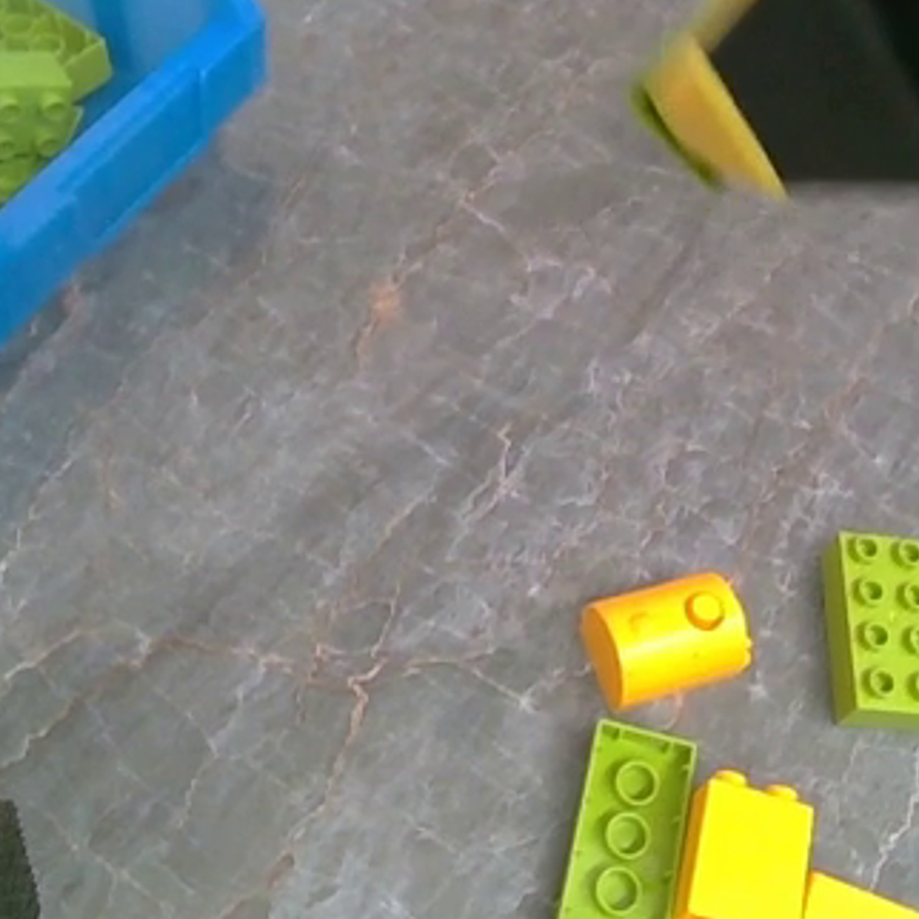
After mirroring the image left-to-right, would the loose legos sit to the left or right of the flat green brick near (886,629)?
right
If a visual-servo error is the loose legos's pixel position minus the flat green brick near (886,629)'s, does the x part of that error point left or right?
left
